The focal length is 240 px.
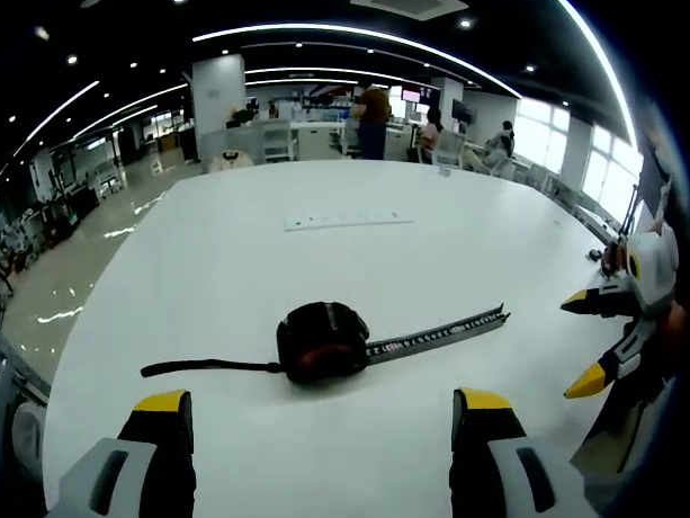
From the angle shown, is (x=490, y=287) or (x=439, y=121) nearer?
(x=490, y=287)

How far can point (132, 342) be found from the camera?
0.22m

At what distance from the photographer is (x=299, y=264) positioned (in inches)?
15.36

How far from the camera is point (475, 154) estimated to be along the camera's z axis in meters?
3.11

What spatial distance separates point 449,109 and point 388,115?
1725 millimetres

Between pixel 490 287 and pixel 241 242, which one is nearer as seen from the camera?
pixel 490 287

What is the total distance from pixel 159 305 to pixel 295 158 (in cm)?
309.4

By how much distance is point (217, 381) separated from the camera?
0.700ft

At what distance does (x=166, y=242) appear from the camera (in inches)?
16.93

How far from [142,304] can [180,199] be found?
1.591 feet

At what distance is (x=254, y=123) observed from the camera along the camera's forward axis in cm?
249.4

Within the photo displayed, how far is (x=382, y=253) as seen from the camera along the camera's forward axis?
429mm

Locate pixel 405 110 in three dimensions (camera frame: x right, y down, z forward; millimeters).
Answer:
(1103, -2655, 3577)

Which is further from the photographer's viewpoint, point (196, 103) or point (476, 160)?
point (196, 103)

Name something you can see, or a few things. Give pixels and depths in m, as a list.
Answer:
- rounded black case [321, 342]: 0.188 m

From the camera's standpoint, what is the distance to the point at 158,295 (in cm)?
30.3

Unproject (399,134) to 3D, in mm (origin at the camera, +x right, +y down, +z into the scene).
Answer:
(827, -1889, 3203)

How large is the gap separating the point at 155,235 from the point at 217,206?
189 mm
